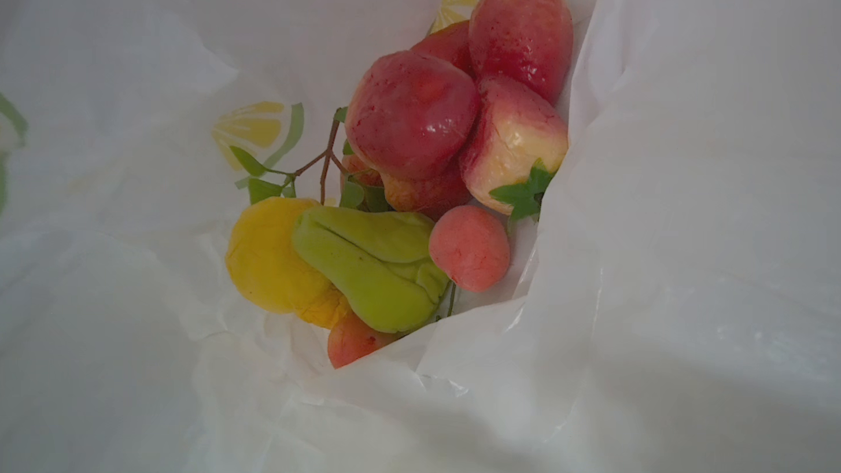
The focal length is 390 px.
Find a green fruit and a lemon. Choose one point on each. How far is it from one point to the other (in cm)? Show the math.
Green fruit: pixel (369, 250), depth ≈ 18.3 cm
Lemon: pixel (277, 281), depth ≈ 19.8 cm
Difference in the image plane ≈ 5.3 cm
Depth difference = 19.8 − 18.3 = 1.5 cm
Distance = √(difference in the image plane² + depth difference²) = √(5.3² + 1.5²) = 5.5 cm
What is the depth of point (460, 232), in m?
0.172
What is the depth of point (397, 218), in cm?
19.5
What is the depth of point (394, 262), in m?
0.187
